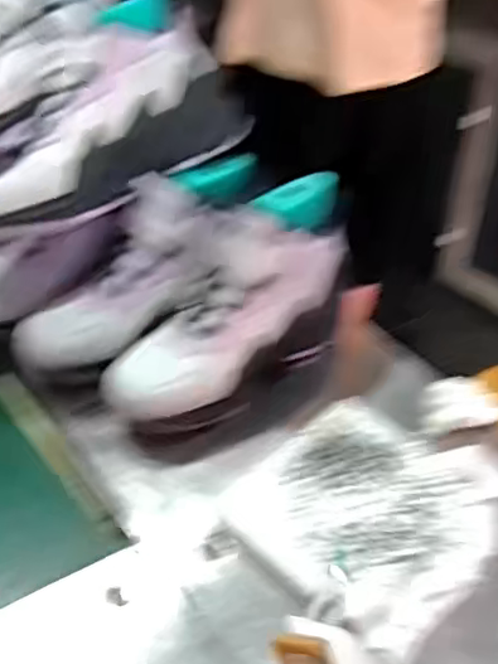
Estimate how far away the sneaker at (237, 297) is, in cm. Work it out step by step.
Edges: (217, 163), (217, 425)
True size parallel to the image plane ≈ 21.5 cm
Size in pixels = 425 − 163 = 262 px
Focal length ≈ 760 px
Depth = focal length × true size ÷ size in pixels = 760 × 21.5 ÷ 262 = 62.4 cm
